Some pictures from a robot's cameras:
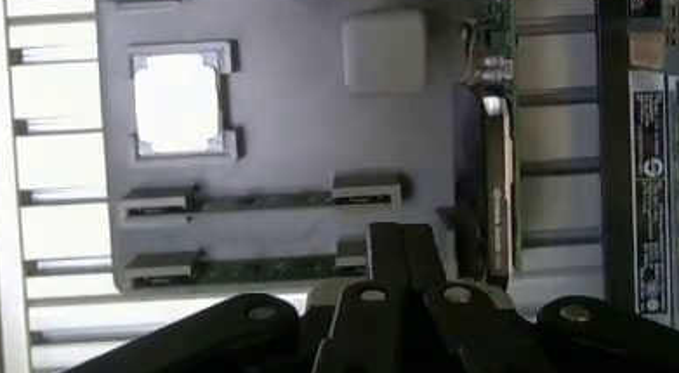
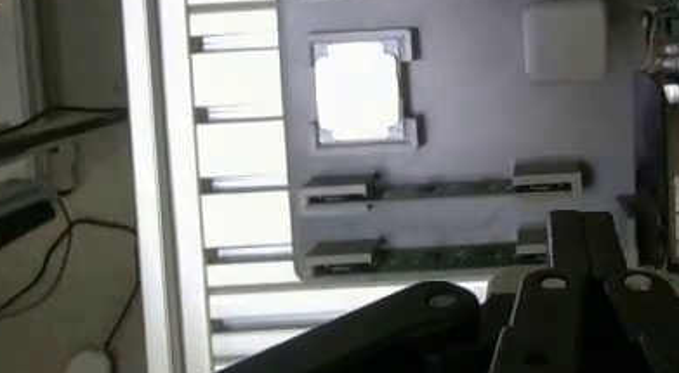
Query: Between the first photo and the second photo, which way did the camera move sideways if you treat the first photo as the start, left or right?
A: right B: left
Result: B
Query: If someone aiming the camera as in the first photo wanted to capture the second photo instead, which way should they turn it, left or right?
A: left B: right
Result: A
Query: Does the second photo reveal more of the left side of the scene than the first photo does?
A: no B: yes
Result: B
